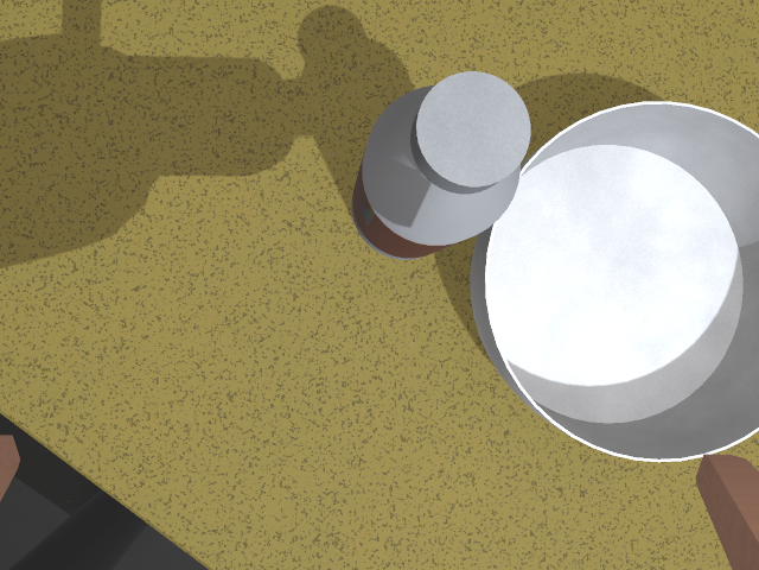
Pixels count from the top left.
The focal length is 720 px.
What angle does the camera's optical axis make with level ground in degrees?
85
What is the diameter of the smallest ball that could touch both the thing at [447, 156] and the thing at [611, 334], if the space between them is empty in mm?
6
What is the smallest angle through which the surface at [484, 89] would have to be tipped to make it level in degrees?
0
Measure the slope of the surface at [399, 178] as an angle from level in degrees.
68
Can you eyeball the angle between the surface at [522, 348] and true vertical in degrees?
90
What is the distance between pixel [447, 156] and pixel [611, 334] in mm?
189
